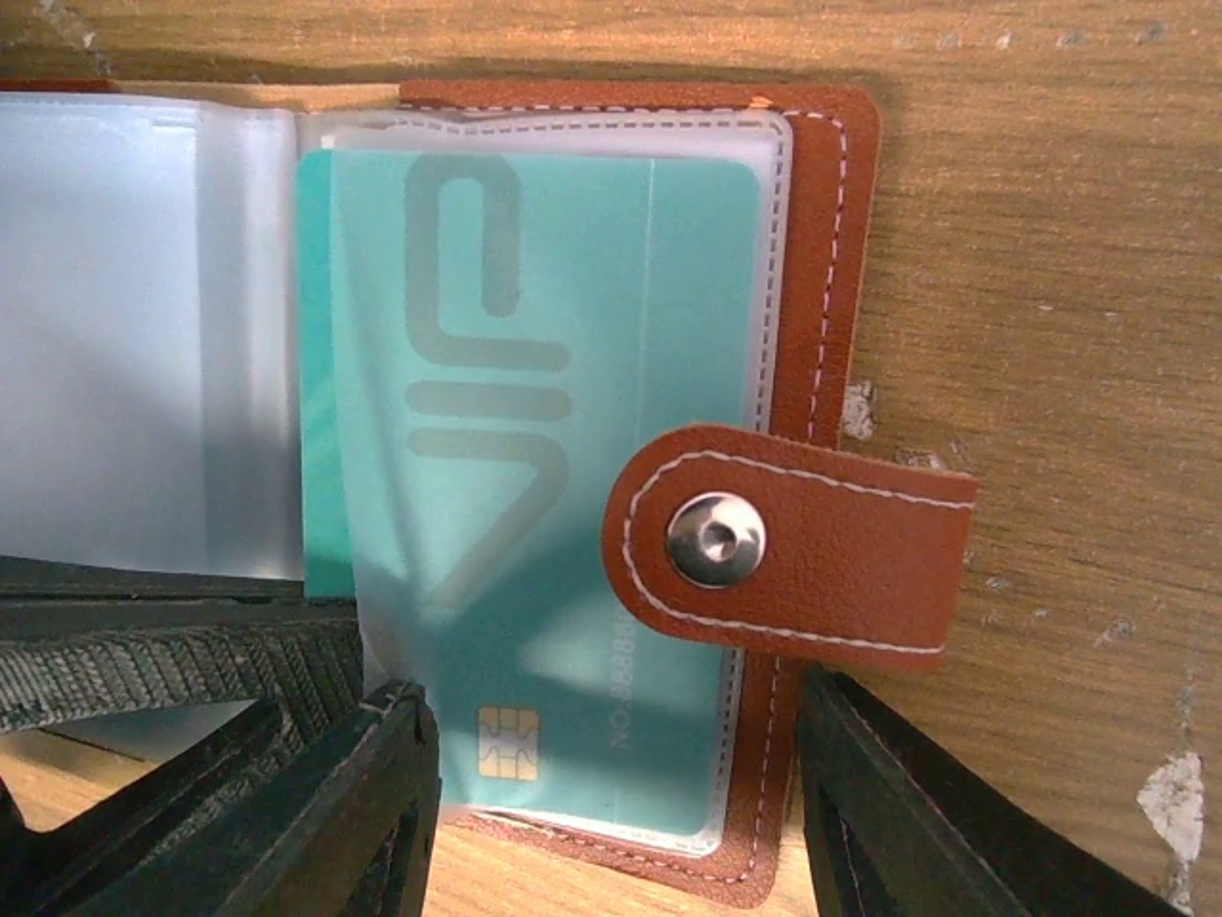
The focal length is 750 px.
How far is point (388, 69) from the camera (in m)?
0.102
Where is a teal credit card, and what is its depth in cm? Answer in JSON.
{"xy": [520, 316], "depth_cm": 8.6}
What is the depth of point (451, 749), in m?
0.097
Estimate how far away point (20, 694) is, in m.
0.076
